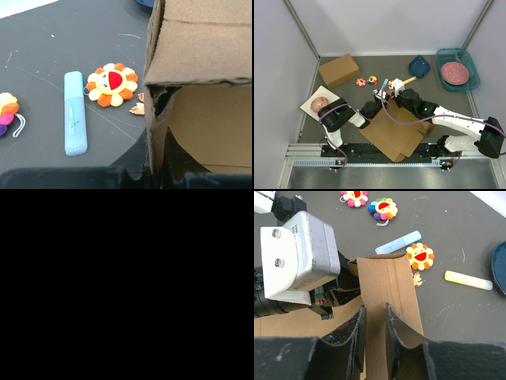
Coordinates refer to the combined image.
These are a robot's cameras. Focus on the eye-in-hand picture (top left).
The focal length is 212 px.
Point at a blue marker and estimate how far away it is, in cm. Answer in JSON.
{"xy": [74, 113], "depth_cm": 24.7}
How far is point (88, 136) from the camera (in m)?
0.245
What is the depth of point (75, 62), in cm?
32.5
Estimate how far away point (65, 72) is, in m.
0.310
